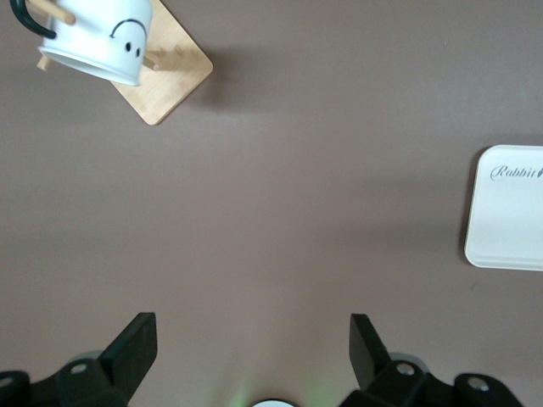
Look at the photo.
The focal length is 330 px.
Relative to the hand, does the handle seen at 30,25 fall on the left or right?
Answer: left
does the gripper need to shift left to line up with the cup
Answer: yes
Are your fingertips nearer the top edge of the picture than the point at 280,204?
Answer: no
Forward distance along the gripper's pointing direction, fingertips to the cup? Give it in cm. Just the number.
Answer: 16.5
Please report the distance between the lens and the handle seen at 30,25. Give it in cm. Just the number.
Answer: 29.4
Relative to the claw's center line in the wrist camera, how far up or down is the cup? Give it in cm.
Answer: up 20.2
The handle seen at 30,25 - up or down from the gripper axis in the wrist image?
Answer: up
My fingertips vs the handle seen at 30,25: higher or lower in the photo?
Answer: lower
